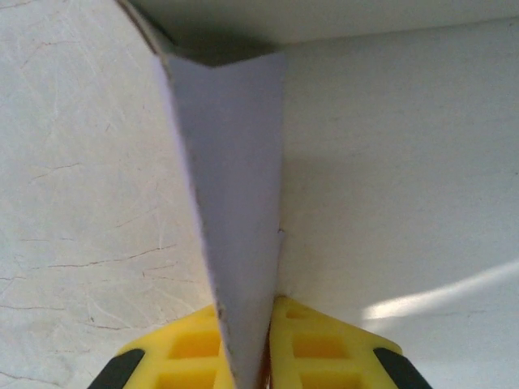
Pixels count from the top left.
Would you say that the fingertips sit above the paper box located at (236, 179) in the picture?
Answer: no
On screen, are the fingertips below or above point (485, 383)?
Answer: above
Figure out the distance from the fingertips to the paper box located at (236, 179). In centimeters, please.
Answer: 4.7cm
